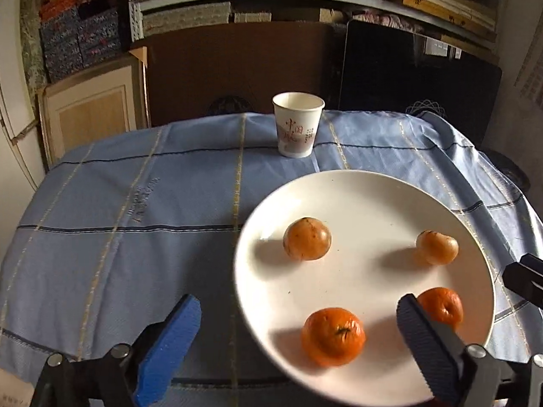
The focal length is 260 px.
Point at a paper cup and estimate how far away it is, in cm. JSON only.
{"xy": [298, 111], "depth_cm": 31.7}
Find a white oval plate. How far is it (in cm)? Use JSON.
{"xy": [373, 214], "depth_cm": 29.8}
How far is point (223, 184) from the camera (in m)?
0.328
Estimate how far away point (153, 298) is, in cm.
21.3
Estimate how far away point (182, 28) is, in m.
0.794
